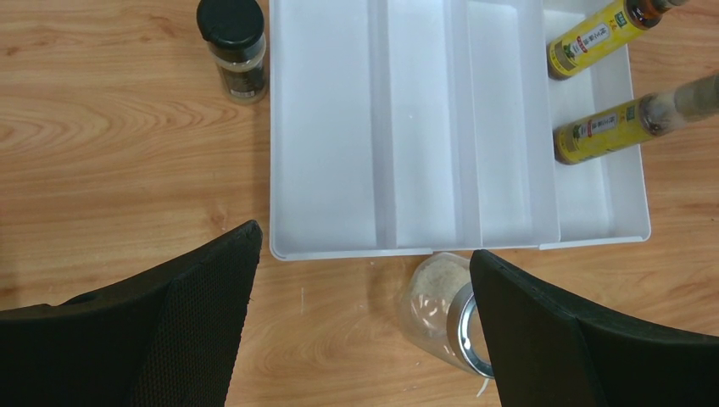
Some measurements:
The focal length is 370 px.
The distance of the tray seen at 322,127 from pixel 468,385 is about 282 millimeters.
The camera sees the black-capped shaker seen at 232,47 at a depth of 229 millimeters.
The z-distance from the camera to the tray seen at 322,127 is 339 millimeters.
